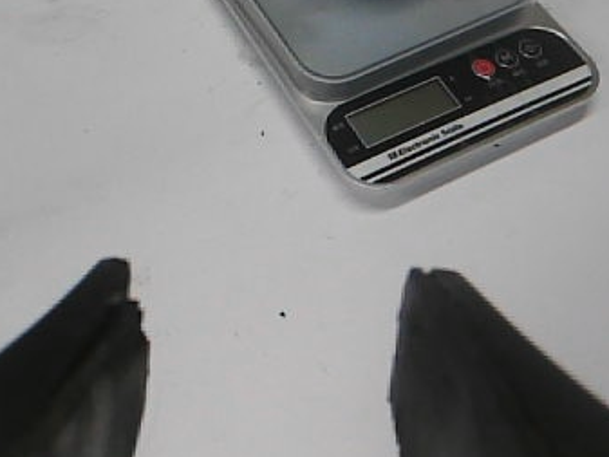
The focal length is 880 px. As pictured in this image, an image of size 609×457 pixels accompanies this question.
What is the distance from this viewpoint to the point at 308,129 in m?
0.426

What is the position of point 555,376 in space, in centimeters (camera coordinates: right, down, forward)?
(2.6, 1.5, 9.4)

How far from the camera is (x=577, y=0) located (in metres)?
0.493

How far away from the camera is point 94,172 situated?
1.390ft

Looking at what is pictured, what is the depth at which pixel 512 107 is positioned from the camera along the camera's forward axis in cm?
42.8

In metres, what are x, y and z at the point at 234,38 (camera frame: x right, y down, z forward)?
(-0.038, -0.102, 0.469)

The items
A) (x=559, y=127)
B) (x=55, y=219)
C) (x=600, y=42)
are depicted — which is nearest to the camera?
(x=55, y=219)

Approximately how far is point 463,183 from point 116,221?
0.166 metres

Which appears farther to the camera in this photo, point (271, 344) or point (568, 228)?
point (568, 228)

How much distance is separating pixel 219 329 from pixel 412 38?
16.7 cm

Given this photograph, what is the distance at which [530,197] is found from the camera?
427mm

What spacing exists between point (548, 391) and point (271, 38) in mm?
358

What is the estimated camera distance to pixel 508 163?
0.436 meters

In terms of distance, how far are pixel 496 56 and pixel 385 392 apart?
0.178 metres

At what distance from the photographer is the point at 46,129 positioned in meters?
0.435

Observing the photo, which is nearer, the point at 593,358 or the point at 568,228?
the point at 593,358

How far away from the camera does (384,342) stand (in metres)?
0.388

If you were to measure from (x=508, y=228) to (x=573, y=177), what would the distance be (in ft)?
0.150

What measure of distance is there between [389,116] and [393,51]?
3.2 centimetres

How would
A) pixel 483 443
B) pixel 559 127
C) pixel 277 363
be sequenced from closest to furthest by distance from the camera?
pixel 483 443
pixel 277 363
pixel 559 127

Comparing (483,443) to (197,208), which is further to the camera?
(197,208)

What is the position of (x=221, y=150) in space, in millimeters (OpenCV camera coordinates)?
(-41, -38, 433)

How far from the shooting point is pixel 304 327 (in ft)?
1.279
